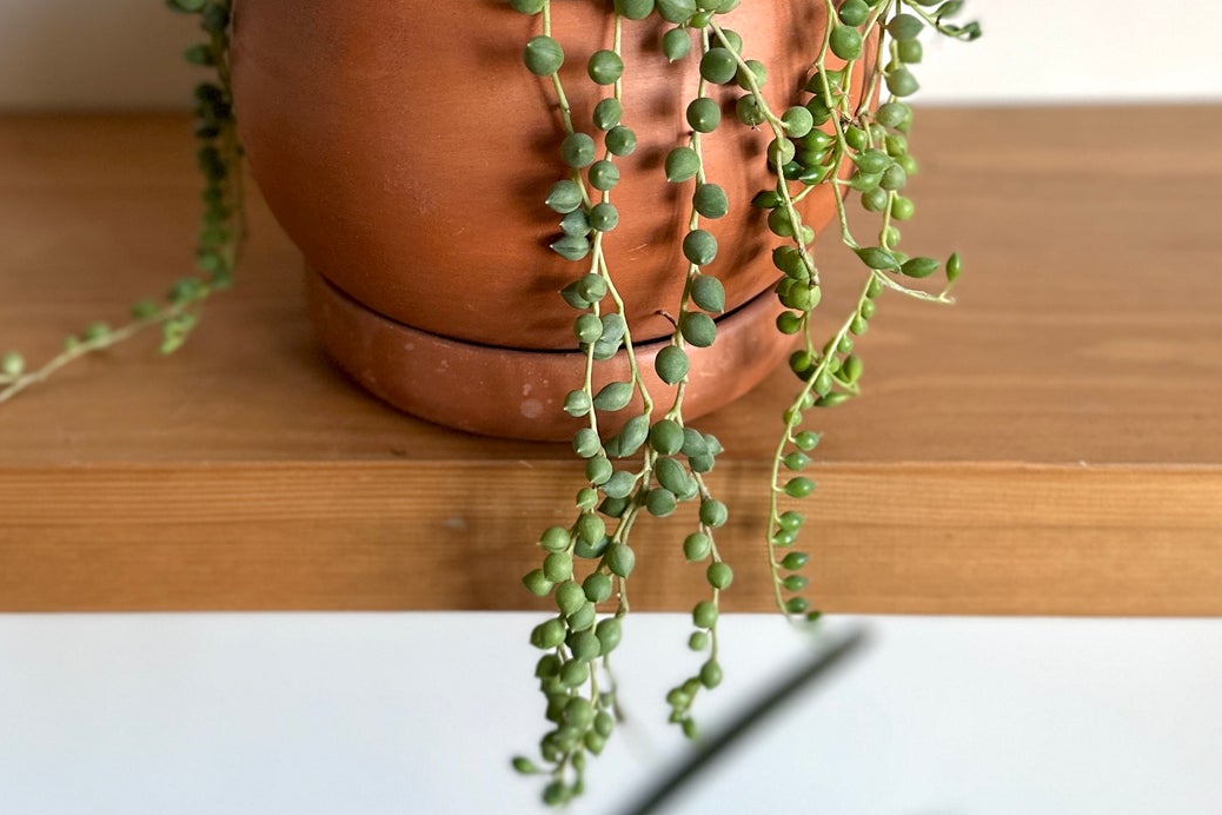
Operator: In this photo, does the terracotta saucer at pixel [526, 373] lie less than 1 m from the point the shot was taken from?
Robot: Yes.
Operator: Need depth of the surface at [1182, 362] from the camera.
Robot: 0.528 m.
